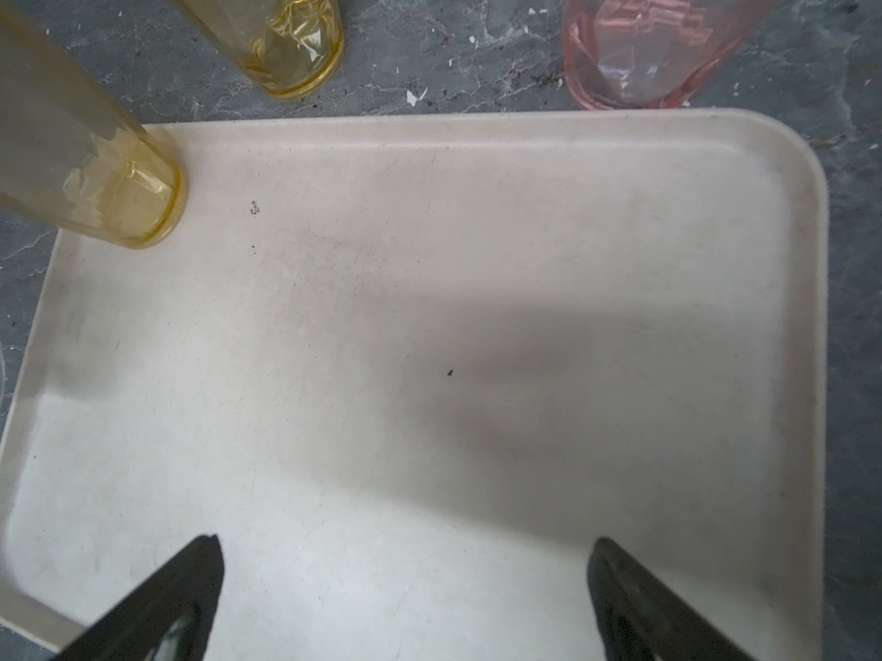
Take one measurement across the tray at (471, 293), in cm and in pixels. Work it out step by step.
Real span ≈ 39.0 cm
Edges: (16, 392), (824, 392)
Span in pixels = 824 - 16 = 808 px
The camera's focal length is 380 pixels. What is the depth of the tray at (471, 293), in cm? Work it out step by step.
Depth = focal length · real span / span in pixels = 380 · 39.0 / 808 = 18.3 cm
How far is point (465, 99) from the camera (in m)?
0.20
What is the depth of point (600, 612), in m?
0.09
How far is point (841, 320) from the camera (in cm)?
14.3
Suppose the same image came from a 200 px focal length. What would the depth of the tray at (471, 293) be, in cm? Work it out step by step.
Depth = focal length · real span / span in pixels = 200 · 39.0 / 808 = 9.7 cm
